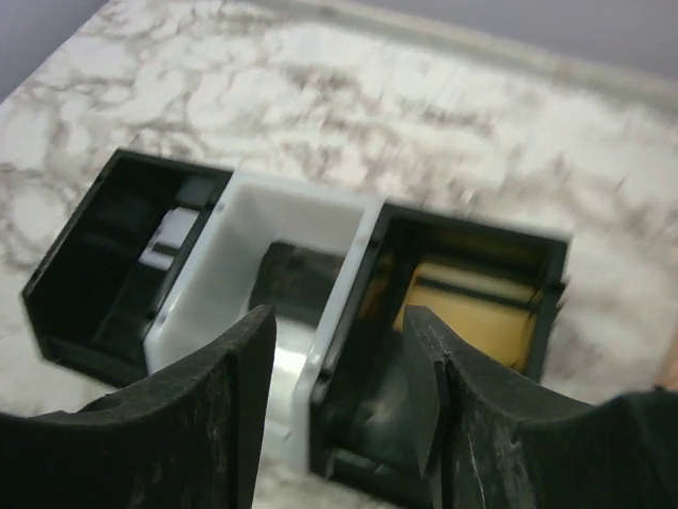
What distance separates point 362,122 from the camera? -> 17.7 in
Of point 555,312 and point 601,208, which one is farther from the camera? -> point 601,208
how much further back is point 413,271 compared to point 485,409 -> 11.4 in
